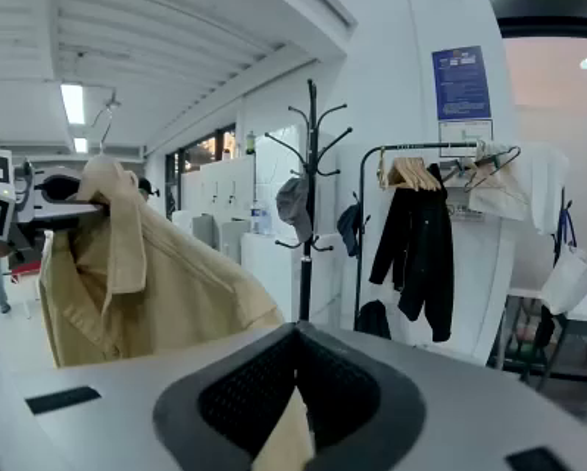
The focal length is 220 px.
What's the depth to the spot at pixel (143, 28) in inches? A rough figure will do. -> 44
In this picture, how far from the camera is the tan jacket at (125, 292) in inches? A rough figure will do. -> 8
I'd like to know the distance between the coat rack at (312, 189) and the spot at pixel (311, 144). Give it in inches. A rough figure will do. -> 7
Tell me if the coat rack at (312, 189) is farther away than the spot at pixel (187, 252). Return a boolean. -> True
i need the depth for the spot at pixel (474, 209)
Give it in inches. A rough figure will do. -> 37
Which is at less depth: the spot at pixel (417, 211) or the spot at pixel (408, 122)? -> spot at pixel (417, 211)
